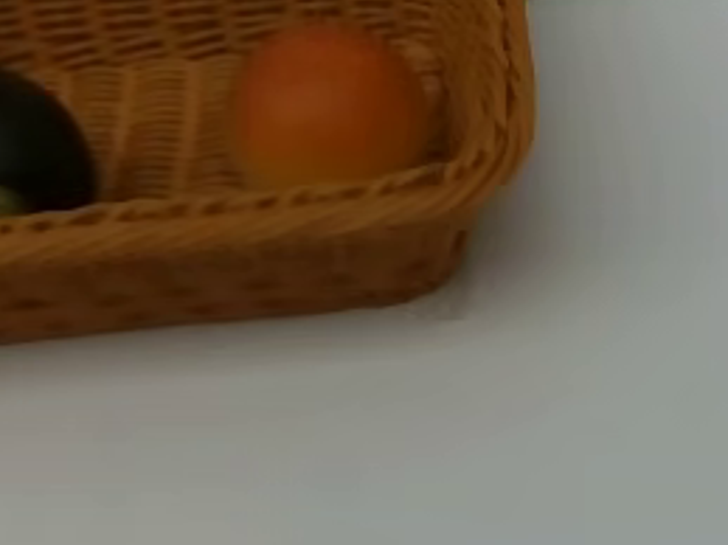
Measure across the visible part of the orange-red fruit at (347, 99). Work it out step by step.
Real span ≈ 6.2 cm
Endpoints: (235, 113), (422, 91)
Apparent span = √((422 − 235)² + (113 − 91)²) = 188 px
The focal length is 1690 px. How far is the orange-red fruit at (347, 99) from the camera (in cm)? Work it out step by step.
Distance = focal length × real span / apparent span = 1690 × 6.2 / 188 = 55.7 cm
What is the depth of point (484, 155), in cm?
50.8
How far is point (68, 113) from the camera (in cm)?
56.8
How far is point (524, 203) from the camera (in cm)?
59.0
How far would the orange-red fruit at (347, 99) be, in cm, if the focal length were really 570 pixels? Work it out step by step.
Distance = focal length × real span / apparent span = 570 × 6.2 / 188 = 18.8 cm
